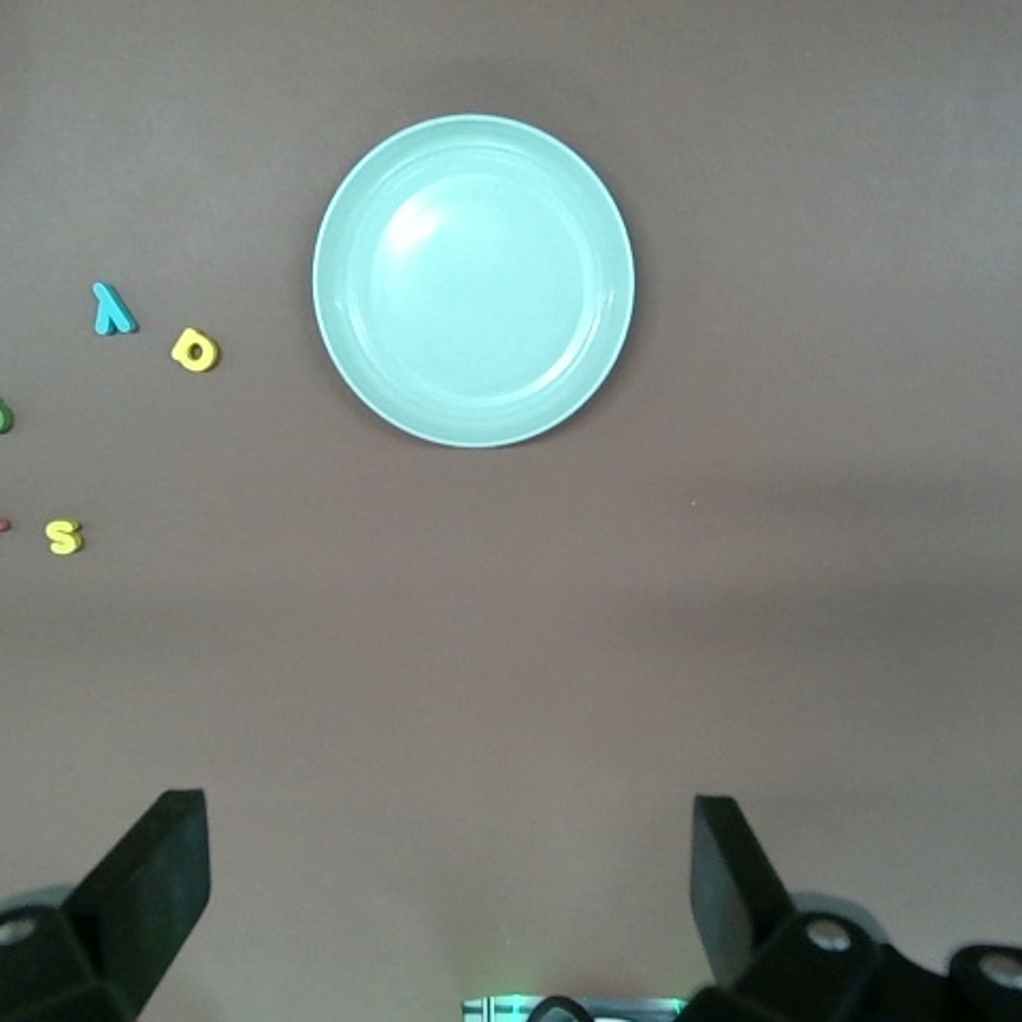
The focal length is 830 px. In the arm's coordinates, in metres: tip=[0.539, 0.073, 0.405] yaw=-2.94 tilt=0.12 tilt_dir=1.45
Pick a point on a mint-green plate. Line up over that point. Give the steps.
Mint-green plate: at (471, 260)
Going straight down, the gripper lands at: (513, 464)
Offset right in the image: about -0.025 m
Offset up in the image: about 0.134 m
Image right, in the arm's axes = (cos(yaw), sin(yaw)) = (cos(-2.94), sin(-2.94)) = (-0.980, -0.200)
Image up, in the arm's axes = (-sin(yaw), cos(yaw)) = (0.200, -0.980)
Move = offset right * image right + offset up * image up = -0.025 * (-0.980, -0.200) + 0.134 * (0.200, -0.980) = (0.051, -0.126) m
New position = tip + move = (0.539, 0.073) + (0.051, -0.126) = (0.590, -0.053) m
Length of the move = sqrt(0.051^2 + (-0.126)^2) = 0.136 m
Lined up before the move (within 0.02 m)? 0.136 >= 0.02, so no
